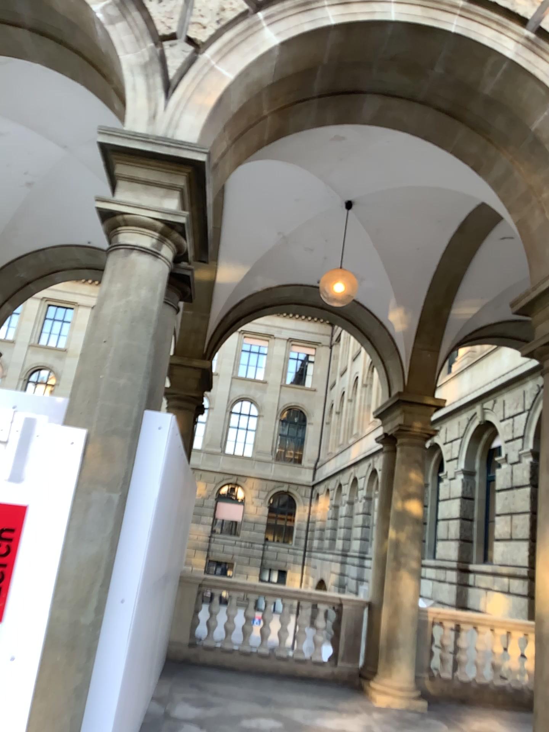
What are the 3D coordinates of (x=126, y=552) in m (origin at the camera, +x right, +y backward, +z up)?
(-0.77, -3.16, -1.01)

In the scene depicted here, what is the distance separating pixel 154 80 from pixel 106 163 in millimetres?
599

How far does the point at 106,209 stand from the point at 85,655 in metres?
2.31

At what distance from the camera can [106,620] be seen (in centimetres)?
295

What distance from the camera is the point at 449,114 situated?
4.55 m

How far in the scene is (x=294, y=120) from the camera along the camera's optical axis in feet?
15.3

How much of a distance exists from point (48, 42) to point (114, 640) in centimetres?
412

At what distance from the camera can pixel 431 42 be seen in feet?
13.2

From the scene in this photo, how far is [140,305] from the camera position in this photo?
10.8 ft

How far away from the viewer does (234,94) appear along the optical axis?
3838 mm

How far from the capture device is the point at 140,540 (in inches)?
128

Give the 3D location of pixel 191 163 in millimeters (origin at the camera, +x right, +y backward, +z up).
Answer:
(-470, -3469, 1120)

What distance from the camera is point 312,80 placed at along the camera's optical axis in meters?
4.33

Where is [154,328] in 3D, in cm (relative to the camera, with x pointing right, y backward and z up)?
(-67, -342, 17)

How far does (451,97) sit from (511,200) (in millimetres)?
924

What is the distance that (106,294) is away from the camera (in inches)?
127

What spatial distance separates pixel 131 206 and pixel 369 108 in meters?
2.32

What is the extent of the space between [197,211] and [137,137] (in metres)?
0.53
